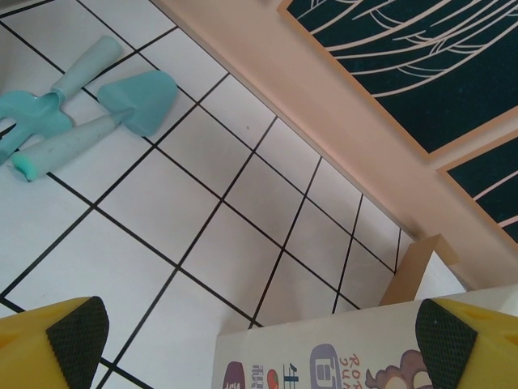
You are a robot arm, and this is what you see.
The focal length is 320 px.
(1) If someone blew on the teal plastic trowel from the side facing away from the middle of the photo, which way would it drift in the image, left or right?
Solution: right
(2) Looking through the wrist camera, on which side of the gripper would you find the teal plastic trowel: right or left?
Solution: left
